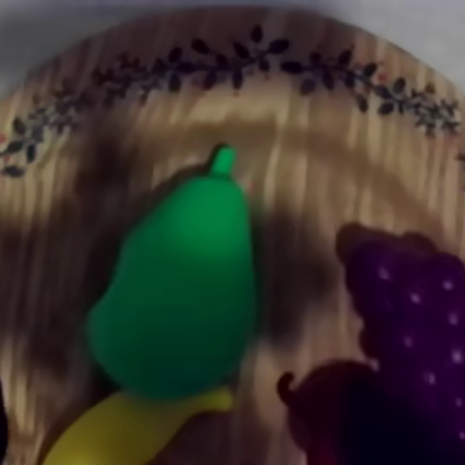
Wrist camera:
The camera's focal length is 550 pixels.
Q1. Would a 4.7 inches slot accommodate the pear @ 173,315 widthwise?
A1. Yes.

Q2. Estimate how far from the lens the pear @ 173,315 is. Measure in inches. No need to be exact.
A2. About 7 inches.

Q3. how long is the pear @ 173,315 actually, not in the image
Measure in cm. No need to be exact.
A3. I'd say 8 centimeters.

